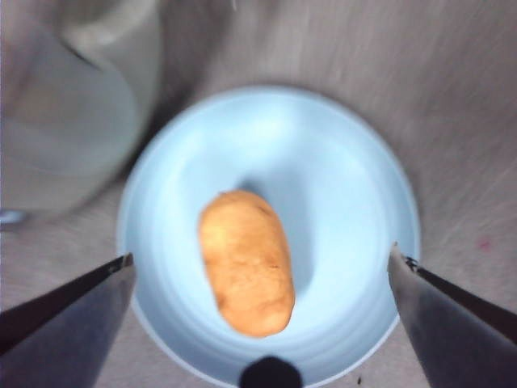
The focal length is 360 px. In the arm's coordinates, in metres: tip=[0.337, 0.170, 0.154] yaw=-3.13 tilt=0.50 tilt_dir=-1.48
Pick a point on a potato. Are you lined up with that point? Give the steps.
Potato: at (245, 250)
Where the gripper would land: (268, 254)
Error right in the image ≈ -0.014 m
Error up in the image ≈ 0.003 m
Image right, in the arm's axes = (cos(yaw), sin(yaw)) = (cos(-3.13), sin(-3.13)) = (-1.000, -0.012)
Image up, in the arm's axes = (-sin(yaw), cos(yaw)) = (0.012, -1.000)
Move = error right × image right + error up × image up = -0.014 × (-1.000, -0.012) + 0.003 × (0.012, -1.000) = (0.014, -0.003) m
Goal = tip + move = (0.337, 0.170) + (0.014, -0.003) = (0.351, 0.167) m
Distance to move = √(0.014² + (-0.003)²) = 0.014 m
Lined up (within 0.02 m)? 0.014 < 0.02, so yes
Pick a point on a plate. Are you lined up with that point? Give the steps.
Plate: at (286, 145)
Where the gripper would land: (268, 254)
Error right in the image ≈ 0.011 m
Error up in the image ≈ 0.077 m
Image right, in the arm's axes = (cos(yaw), sin(yaw)) = (cos(-3.13), sin(-3.13)) = (-1.000, -0.012)
Image up, in the arm's axes = (-sin(yaw), cos(yaw)) = (0.012, -1.000)
Move = error right × image right + error up × image up = 0.011 × (-1.000, -0.012) + 0.077 × (0.012, -1.000) = (-0.010, -0.077) m
Goal = tip + move = (0.337, 0.170) + (-0.010, -0.077) = (0.327, 0.093) m
Distance to move = √((-0.010)² + (-0.077)²) = 0.078 m
Lined up (within 0.02 m)? 0.078 ≥ 0.02, so no
